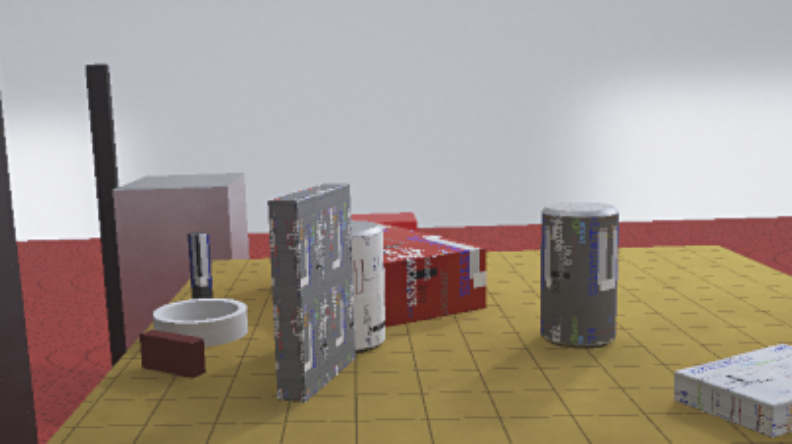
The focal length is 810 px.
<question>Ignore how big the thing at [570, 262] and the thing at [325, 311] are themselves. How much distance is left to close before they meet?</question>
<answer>174 mm</answer>
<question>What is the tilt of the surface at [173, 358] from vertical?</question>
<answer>0 deg</answer>
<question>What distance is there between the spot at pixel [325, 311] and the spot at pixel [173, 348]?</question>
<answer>137 mm</answer>
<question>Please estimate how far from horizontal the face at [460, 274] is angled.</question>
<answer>90 deg</answer>
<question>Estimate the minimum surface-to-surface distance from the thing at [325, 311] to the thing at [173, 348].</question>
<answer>85 mm</answer>
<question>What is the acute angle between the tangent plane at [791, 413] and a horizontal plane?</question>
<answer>90 deg</answer>
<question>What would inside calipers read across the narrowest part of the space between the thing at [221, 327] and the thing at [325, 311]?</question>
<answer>108 mm</answer>
